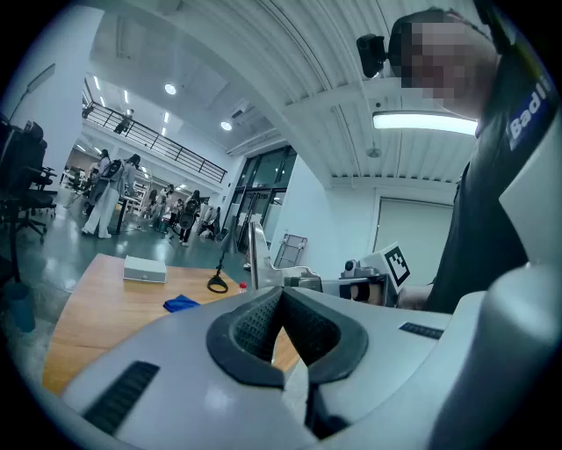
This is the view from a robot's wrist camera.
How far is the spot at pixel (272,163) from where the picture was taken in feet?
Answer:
Roughly 15.1 ft.
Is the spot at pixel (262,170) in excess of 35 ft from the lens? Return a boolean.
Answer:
False
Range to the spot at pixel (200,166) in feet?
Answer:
Roughly 15.3 ft.
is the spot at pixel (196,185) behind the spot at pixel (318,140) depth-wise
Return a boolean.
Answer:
True
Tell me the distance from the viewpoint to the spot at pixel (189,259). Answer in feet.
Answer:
Roughly 7.4 ft.
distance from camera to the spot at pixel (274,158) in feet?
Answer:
Roughly 15.2 ft.
